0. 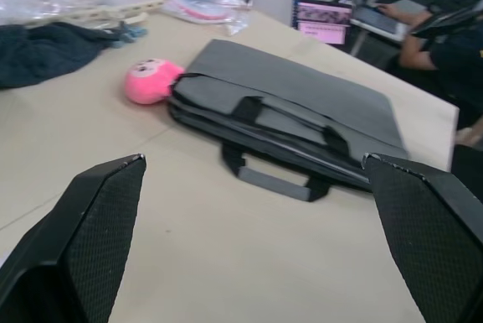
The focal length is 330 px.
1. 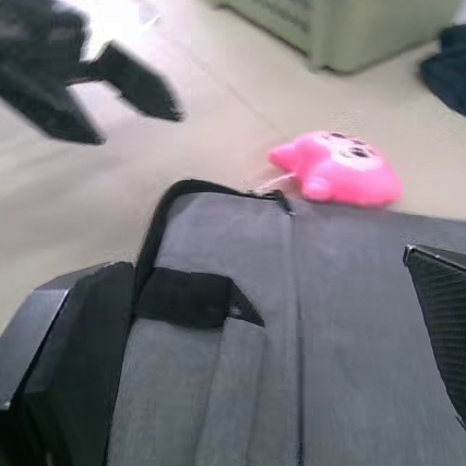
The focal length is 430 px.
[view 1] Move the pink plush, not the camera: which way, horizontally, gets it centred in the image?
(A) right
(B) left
(B)
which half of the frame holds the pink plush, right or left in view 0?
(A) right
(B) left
(B)
